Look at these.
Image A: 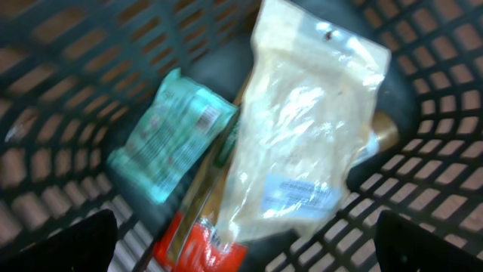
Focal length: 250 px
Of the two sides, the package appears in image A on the right.
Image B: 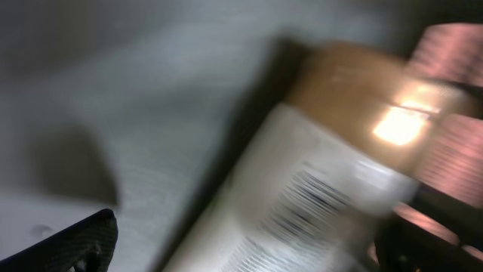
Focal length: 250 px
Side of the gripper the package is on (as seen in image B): right
